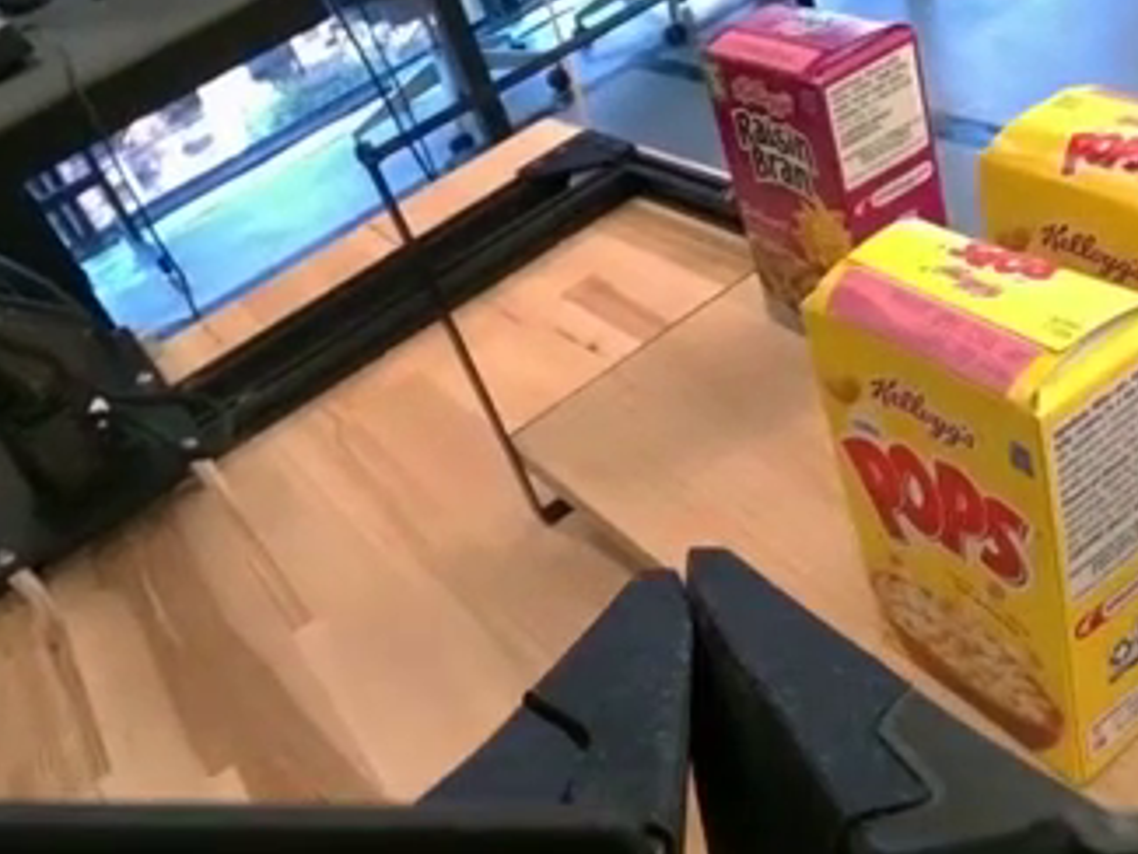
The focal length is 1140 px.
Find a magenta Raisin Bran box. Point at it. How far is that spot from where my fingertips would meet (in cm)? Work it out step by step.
Where the fingertips would meet: pixel (685, 598), depth ≈ 10.9 cm
Magenta Raisin Bran box: pixel (814, 71), depth ≈ 37.1 cm
Forward = object depth − fingertip depth = 37.1 − 10.9 = 26.2 cm
Right of the fingertips ≈ 6.8 cm
Down from the fingertips ≈ -12.7 cm
Distance = √(forward² + right² + down²) = √(26.2² + 6.8² + (-12.7)²) = 29.9 cm
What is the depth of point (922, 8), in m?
3.346
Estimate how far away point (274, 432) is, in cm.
64.7
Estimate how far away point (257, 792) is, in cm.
43.1
